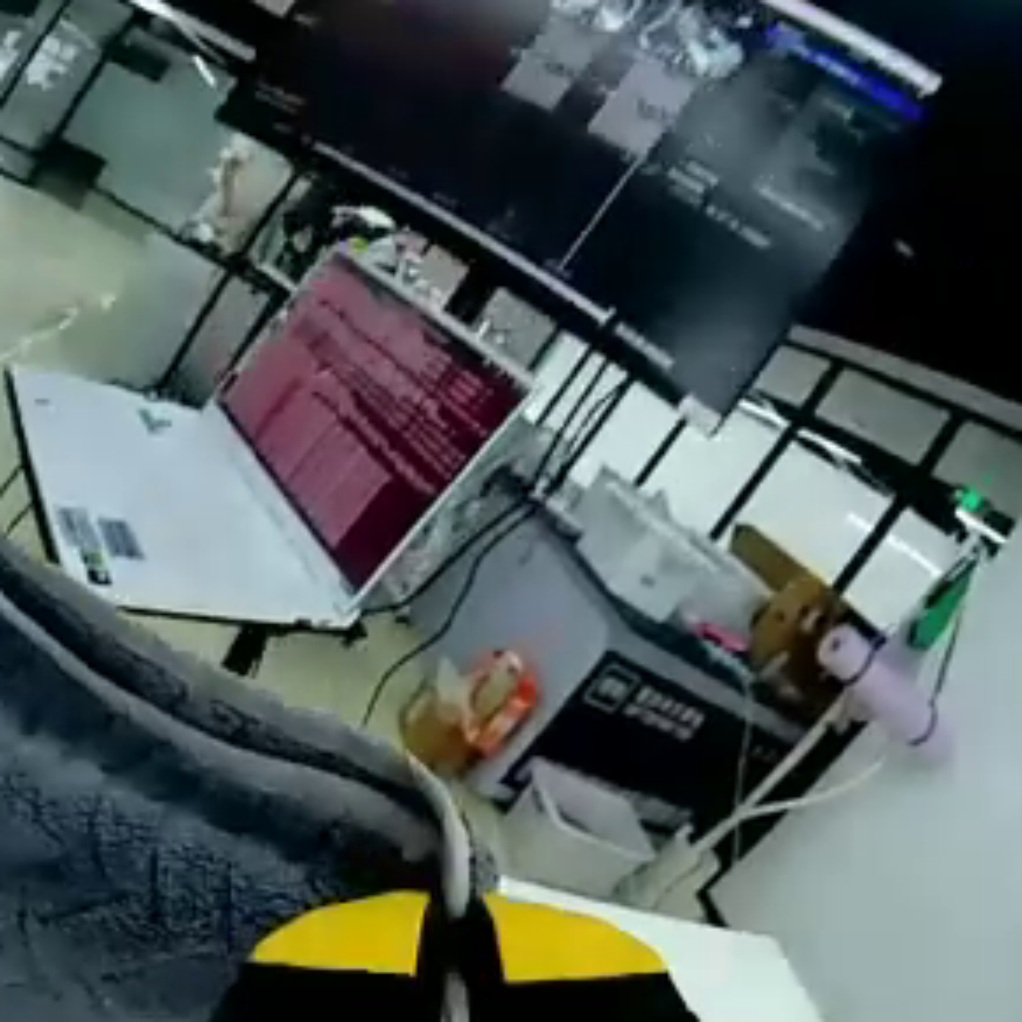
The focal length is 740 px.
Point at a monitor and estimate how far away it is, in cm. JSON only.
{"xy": [362, 404], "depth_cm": 64.9}
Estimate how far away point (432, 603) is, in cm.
284.4
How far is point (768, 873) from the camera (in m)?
2.298
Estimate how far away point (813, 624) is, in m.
2.345
